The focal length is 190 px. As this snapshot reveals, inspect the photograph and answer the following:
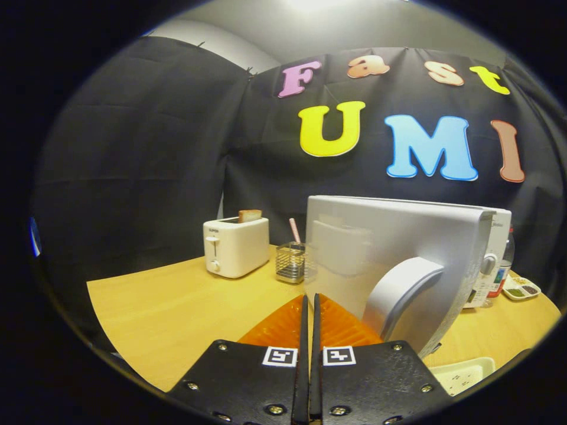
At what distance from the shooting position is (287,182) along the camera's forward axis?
81.2cm

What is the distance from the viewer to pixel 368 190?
0.631 meters

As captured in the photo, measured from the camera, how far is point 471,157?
15.38 inches

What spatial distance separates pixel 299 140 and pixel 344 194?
13.07 inches

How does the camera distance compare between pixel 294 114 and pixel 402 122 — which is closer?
pixel 402 122

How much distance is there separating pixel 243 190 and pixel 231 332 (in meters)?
0.767

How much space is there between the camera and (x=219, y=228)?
0.453 meters

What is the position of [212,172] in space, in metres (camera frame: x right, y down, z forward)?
(-0.372, -0.234, 0.936)

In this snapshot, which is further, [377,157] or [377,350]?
[377,157]

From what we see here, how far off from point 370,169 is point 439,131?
1.050 ft

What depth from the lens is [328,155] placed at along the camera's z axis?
705mm

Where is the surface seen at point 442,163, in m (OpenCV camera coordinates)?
(0.515, -0.198, 0.462)

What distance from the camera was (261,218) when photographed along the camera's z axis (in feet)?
1.989

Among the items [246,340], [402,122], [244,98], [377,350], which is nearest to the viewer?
[377,350]

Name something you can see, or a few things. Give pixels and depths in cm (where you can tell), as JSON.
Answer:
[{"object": "pale ceiling", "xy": [284, 23]}, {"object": "microwave", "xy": [404, 260]}, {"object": "light wooden tabletop", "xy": [167, 313], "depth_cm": 27.6}, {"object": "wire holder", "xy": [290, 262]}]

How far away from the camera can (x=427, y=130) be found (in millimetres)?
483

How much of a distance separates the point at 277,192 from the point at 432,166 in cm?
62.7

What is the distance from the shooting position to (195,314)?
0.292m
